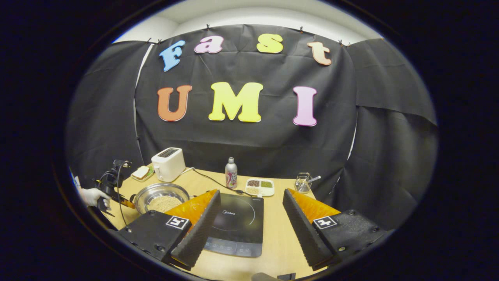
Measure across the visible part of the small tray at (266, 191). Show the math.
Real span ≈ 15.8 cm
Opposite edges: (245, 187), (274, 187)
Span in the image = 274 − 245 = 29 px
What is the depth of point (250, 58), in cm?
69.5
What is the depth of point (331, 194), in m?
0.843
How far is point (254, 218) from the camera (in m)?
0.394
